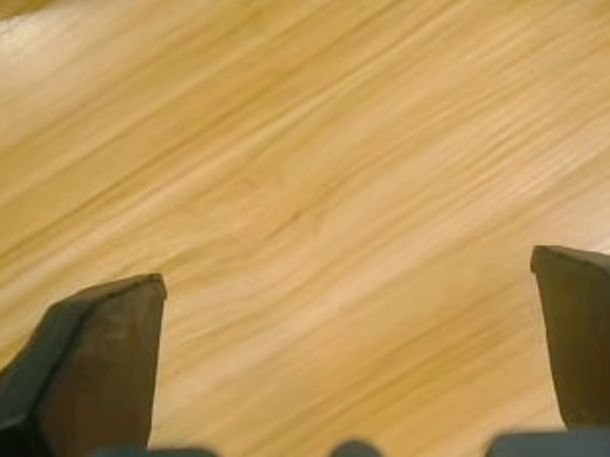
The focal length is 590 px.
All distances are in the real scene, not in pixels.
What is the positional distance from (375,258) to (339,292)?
0.074ft

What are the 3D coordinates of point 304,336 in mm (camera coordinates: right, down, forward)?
(-1, 49, 268)

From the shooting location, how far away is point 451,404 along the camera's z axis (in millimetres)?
250

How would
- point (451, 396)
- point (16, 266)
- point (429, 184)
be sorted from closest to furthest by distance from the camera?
1. point (451, 396)
2. point (429, 184)
3. point (16, 266)

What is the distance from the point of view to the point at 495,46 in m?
0.28

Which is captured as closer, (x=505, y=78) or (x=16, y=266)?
(x=505, y=78)

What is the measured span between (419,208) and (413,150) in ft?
0.09

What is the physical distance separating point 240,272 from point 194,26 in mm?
121

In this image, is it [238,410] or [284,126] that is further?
[284,126]

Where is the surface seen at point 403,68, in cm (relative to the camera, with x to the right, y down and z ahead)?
(4.6, -7.3, 28.4)

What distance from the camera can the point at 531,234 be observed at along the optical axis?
0.26 metres

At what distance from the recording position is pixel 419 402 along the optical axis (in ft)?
0.83

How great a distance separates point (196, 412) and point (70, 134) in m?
0.15

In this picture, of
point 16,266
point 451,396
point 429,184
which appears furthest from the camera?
point 16,266

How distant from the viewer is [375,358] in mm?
260

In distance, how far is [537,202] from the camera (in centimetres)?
26.1

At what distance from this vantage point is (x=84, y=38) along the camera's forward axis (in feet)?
1.03

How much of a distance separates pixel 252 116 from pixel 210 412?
14.0 centimetres

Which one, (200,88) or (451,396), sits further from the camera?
(200,88)

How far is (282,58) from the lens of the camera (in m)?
0.30

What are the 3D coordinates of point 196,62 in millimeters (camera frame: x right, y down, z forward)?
(-51, -78, 302)

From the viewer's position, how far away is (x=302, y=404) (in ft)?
0.86

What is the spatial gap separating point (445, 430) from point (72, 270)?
19.1cm
